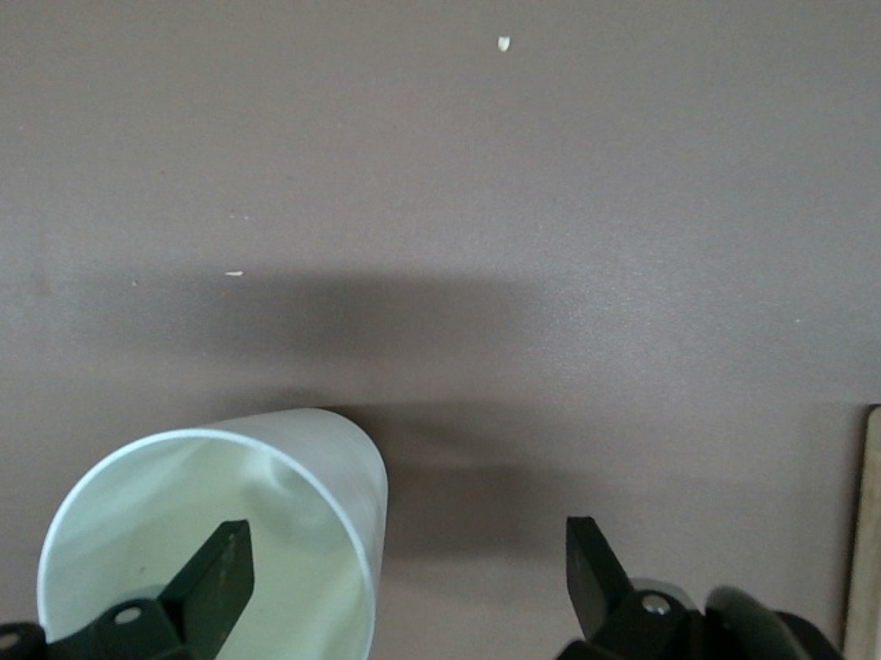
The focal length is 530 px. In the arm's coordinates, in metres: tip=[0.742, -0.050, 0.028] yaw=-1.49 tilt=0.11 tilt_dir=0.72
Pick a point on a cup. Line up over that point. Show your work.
Cup: at (325, 535)
Going straight down, the gripper lands at: (408, 525)
Offset right in the picture ≈ -0.035 m
Offset up in the picture ≈ -0.016 m
Picture right, in the arm's axes = (cos(yaw), sin(yaw)) = (cos(-1.49), sin(-1.49)) = (0.081, -0.997)
Picture up, in the arm's axes = (-sin(yaw), cos(yaw)) = (0.997, 0.081)
Move = offset right * picture right + offset up * picture up = -0.035 * (0.081, -0.997) + (-0.016) * (0.997, 0.081) = (-0.019, 0.034) m
Target = tip + move = (0.742, -0.050) + (-0.019, 0.034) = (0.723, -0.016) m
Distance to move = sqrt((-0.019)^2 + 0.034^2) = 0.039 m
Lined up before the move (within 0.02 m)? 0.039 >= 0.02, so no
